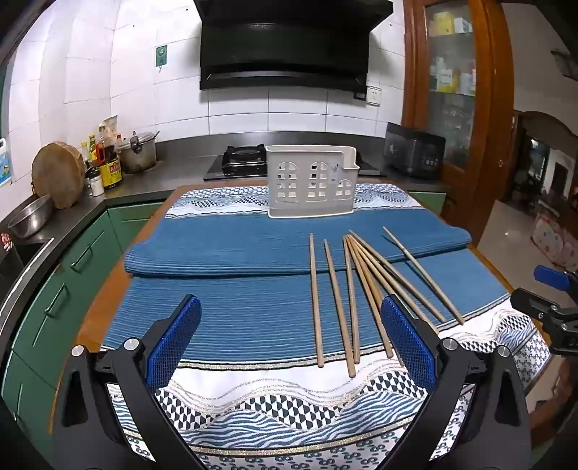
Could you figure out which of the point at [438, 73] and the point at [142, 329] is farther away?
The point at [438, 73].
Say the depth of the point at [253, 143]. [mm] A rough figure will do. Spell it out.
One thousand one hundred thirty-five millimetres.
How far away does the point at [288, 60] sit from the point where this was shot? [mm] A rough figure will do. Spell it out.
Eight hundred sixty-four millimetres.
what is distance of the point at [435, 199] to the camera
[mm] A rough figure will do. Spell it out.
Eight hundred ninety-three millimetres.
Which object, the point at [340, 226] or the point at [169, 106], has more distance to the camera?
The point at [169, 106].
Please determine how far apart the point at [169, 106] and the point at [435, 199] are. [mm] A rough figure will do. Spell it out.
One thousand four hundred sixty millimetres.
